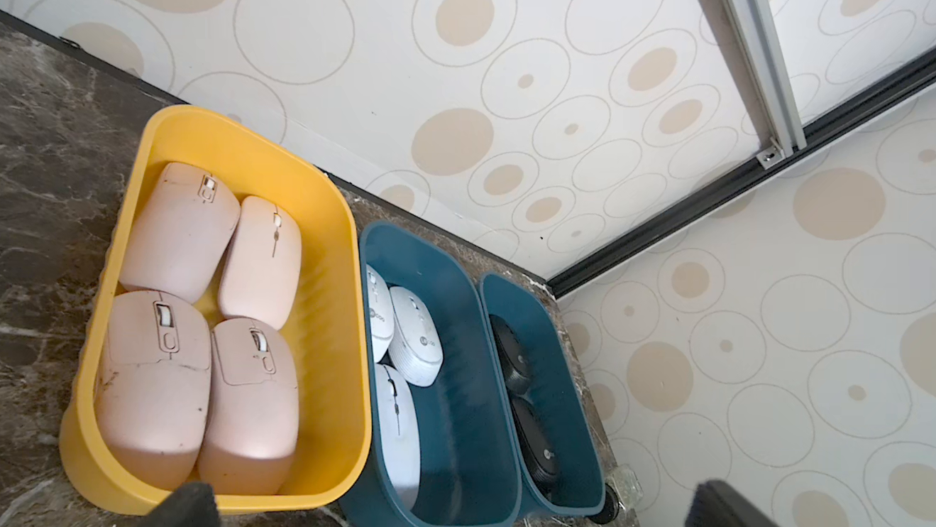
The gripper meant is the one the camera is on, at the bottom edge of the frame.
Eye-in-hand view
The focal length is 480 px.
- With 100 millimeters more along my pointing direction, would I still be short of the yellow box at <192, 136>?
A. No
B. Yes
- B
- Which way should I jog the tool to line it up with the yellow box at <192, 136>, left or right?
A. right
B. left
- B
